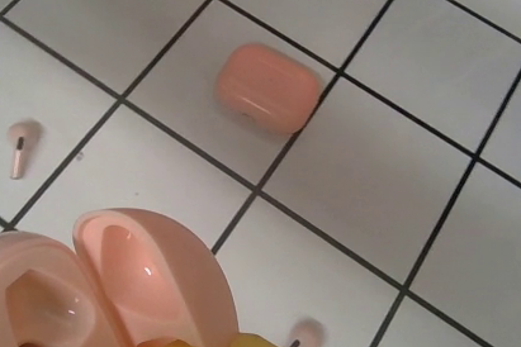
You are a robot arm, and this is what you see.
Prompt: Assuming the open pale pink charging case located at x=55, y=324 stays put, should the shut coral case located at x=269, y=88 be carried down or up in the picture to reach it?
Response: down

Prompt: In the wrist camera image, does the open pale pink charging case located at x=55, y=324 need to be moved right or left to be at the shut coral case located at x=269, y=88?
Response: right

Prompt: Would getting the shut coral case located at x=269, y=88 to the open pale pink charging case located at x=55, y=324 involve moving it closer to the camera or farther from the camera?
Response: closer

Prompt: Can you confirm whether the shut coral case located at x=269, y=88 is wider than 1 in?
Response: Yes

